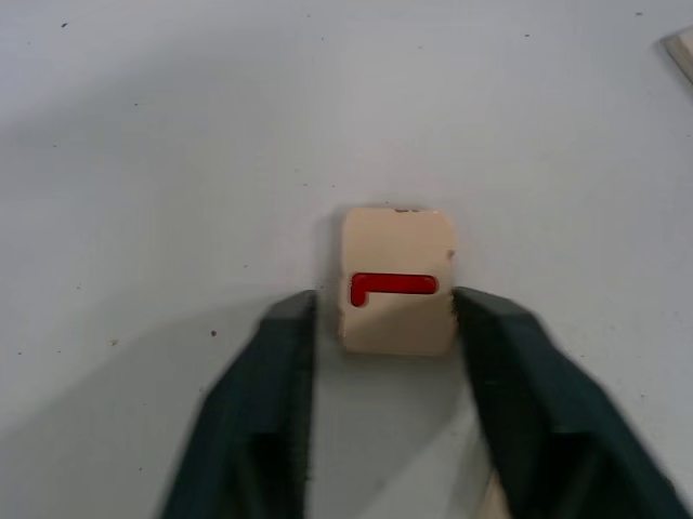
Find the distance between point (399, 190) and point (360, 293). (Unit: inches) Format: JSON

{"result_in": 1.2}

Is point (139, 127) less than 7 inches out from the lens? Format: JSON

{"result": true}

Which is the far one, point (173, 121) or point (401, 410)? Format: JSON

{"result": "point (173, 121)"}

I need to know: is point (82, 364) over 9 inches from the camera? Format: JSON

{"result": false}

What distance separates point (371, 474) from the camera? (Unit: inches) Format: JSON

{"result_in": 3.6}

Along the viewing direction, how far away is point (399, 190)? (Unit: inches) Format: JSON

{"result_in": 4.4}

